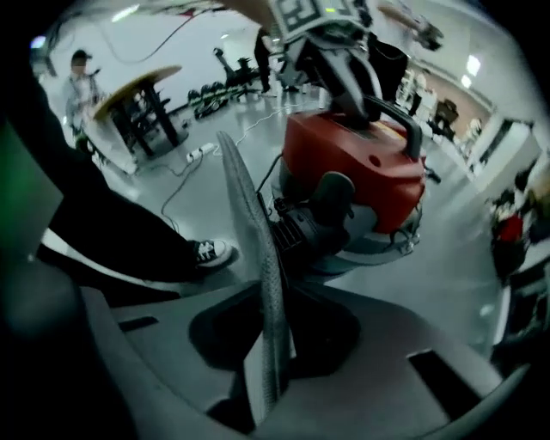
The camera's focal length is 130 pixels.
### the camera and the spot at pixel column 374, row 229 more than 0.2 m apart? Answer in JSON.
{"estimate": false}

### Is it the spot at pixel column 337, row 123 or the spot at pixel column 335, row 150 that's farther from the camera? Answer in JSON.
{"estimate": "spot at pixel column 337, row 123"}

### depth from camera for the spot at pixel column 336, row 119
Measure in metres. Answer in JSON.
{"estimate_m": 0.142}

